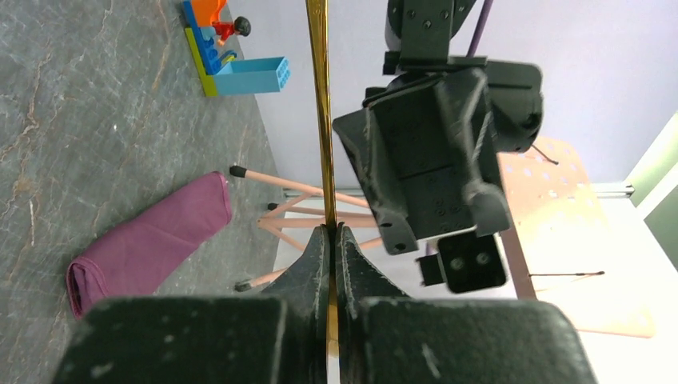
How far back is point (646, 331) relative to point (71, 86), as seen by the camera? 20.3 cm.
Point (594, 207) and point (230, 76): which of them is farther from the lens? Point (594, 207).
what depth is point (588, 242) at 54.5 cm.
